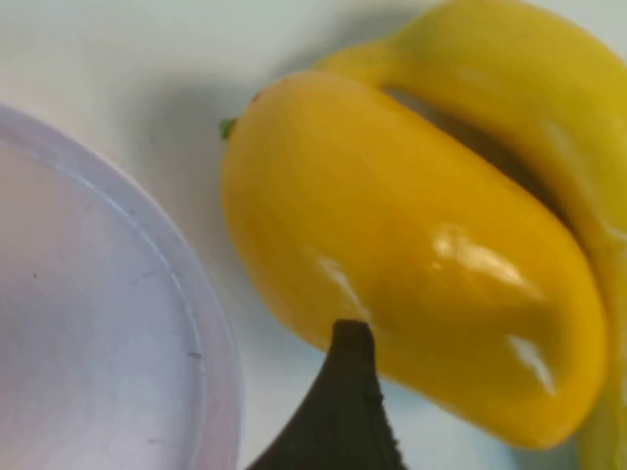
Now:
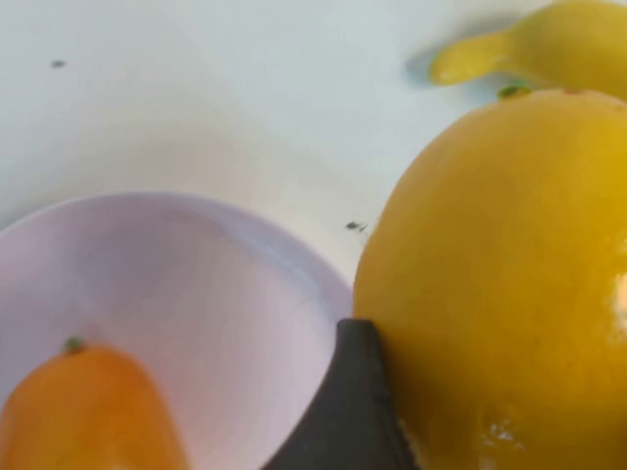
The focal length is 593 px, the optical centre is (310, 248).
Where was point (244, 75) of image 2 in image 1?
out of view
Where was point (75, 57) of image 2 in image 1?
out of view
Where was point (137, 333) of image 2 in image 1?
out of view
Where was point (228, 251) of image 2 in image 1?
[63, 174]
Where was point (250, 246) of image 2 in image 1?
[94, 171]
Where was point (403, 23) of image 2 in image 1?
out of view
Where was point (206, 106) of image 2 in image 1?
out of view
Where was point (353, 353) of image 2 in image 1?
on the gripper
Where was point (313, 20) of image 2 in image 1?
out of view
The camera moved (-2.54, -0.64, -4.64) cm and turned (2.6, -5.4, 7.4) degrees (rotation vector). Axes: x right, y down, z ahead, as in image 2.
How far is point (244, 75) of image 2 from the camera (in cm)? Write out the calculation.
Same point in image 1: out of view, so can't triangulate
Depth: about 22.6 cm
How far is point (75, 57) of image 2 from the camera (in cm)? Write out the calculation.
Same point in image 1: out of view, so can't triangulate
Depth: about 22.4 cm
